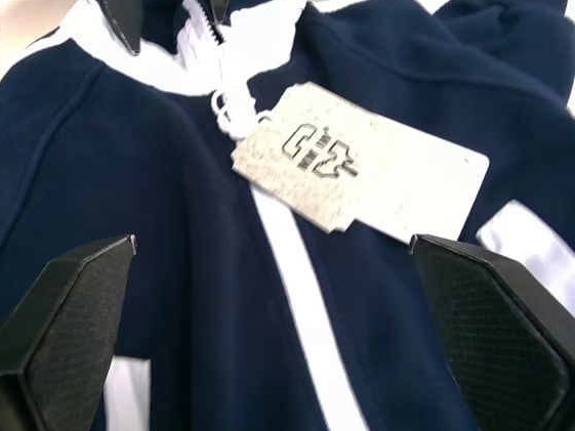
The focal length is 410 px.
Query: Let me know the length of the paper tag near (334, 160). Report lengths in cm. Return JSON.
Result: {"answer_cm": 10.3}
